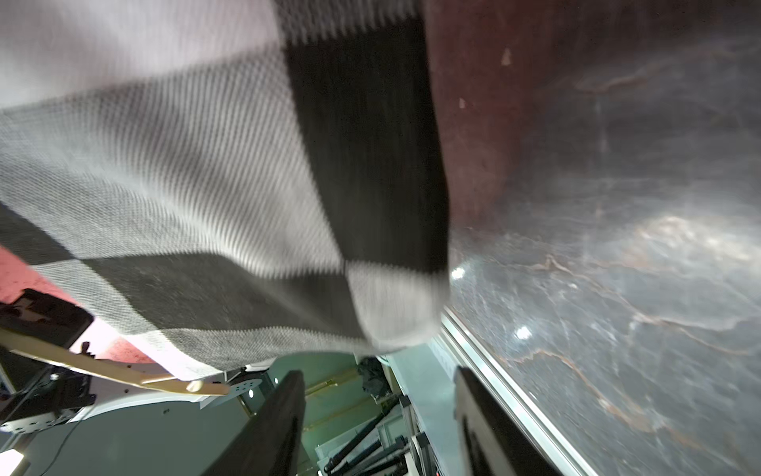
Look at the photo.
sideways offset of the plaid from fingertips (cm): 5 to the left
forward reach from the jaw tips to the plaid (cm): 1
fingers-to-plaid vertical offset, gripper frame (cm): 8 up
